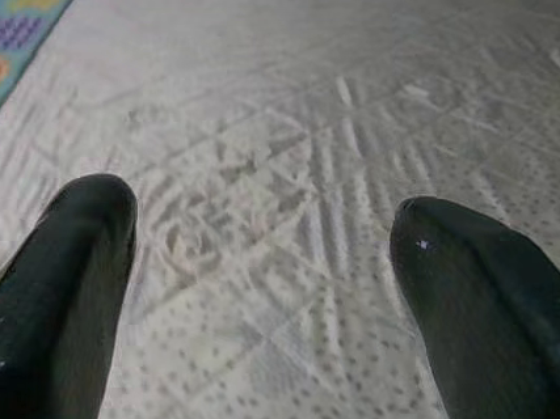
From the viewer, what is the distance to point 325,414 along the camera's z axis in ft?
1.513

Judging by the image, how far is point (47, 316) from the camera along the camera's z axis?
6.2 centimetres

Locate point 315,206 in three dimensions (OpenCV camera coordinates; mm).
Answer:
(41, -4, 650)

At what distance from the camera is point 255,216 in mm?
636

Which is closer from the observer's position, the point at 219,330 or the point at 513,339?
the point at 513,339

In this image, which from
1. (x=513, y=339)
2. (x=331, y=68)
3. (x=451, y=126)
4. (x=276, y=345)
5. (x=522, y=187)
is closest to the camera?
(x=513, y=339)

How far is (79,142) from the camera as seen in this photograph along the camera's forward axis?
2.427 feet

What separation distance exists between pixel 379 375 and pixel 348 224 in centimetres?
19.0

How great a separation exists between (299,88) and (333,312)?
435 mm

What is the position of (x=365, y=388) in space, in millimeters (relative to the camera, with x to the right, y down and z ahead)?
(72, 155, 480)

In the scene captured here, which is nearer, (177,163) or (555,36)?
(177,163)

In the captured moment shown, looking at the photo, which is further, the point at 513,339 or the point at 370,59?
the point at 370,59

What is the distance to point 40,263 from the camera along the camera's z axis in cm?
6.8

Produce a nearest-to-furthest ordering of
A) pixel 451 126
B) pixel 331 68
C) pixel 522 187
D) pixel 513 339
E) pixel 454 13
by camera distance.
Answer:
pixel 513 339
pixel 522 187
pixel 451 126
pixel 331 68
pixel 454 13

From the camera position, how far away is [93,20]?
104.7 cm

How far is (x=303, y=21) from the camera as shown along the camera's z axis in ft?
3.443

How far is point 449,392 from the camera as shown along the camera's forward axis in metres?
0.088

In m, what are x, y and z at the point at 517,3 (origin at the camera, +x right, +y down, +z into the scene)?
(0.491, -0.430, 1.129)

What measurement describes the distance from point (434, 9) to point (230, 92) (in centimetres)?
52.4

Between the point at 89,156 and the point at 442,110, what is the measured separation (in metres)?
0.522

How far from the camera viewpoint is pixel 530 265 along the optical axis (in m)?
0.077

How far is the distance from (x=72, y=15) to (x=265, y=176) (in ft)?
2.205

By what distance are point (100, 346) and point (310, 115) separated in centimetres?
73.7
